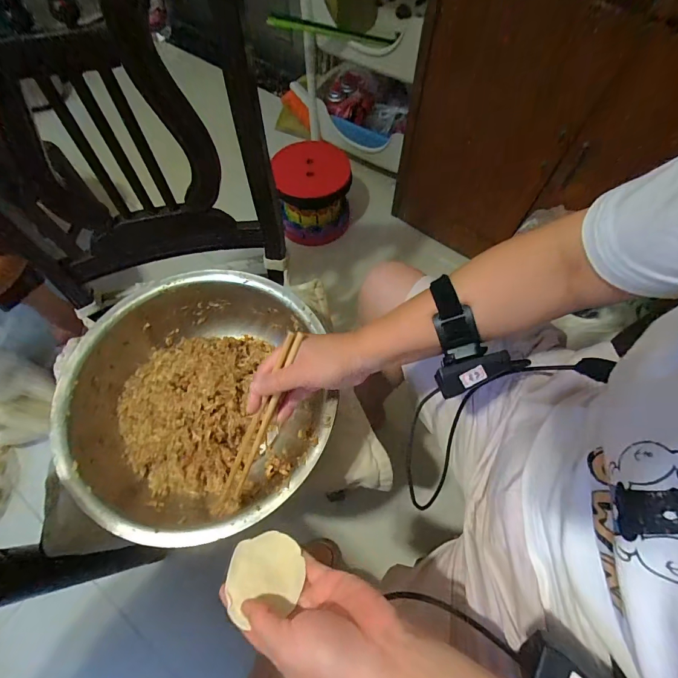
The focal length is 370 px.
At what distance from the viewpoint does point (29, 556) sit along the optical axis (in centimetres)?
46.8

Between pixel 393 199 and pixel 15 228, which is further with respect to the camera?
pixel 393 199

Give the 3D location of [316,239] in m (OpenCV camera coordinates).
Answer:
(-0.073, -0.331, 1.214)

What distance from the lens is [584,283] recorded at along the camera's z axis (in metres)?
0.31

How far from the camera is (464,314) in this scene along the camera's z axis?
339 mm

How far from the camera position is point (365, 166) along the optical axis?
54.09 inches

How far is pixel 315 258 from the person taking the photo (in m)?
1.20

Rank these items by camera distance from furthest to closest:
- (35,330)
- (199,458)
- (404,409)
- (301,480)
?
(35,330)
(404,409)
(199,458)
(301,480)

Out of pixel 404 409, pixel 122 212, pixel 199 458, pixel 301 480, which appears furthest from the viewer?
pixel 404 409

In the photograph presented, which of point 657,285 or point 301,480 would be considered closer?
point 657,285

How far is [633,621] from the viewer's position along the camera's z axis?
20.5 centimetres

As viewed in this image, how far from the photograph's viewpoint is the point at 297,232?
1187 millimetres

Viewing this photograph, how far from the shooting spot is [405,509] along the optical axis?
0.91m

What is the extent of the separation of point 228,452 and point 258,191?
389 millimetres

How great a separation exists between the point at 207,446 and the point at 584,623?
1.367 ft

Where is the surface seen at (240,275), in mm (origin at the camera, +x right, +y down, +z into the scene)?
(-139, -90, 515)

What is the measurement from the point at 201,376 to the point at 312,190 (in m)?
0.75

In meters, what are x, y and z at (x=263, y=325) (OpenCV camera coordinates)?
(-0.120, -0.021, 0.577)

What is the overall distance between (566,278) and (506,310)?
54 millimetres

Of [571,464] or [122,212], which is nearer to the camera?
[571,464]

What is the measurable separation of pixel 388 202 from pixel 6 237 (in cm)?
109.0

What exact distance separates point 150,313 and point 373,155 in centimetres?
103.4

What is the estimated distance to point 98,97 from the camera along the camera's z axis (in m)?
0.43
